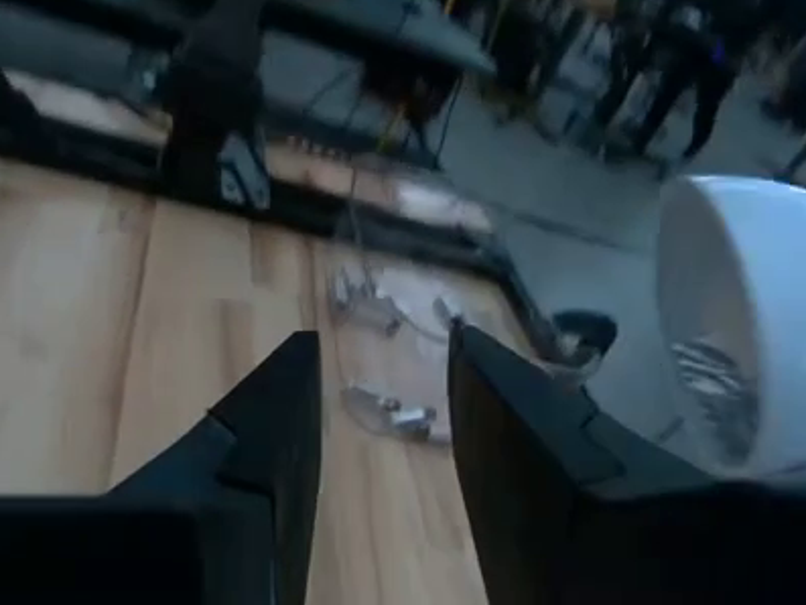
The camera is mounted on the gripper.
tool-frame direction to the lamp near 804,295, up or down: down
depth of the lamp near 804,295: 239 millimetres
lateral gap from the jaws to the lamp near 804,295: right: 170 millimetres
